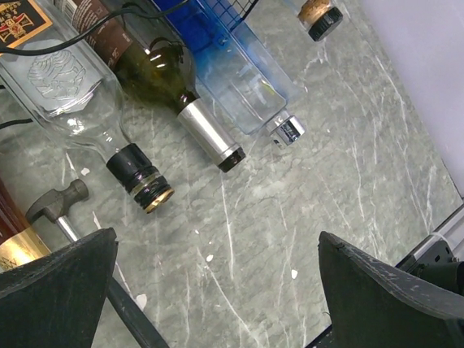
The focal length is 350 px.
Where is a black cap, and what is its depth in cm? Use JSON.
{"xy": [132, 168], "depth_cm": 26.3}
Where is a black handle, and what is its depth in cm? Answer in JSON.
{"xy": [141, 328], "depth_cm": 29.0}
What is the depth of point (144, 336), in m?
0.29
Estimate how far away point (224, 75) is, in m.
0.35
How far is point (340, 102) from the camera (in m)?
0.53
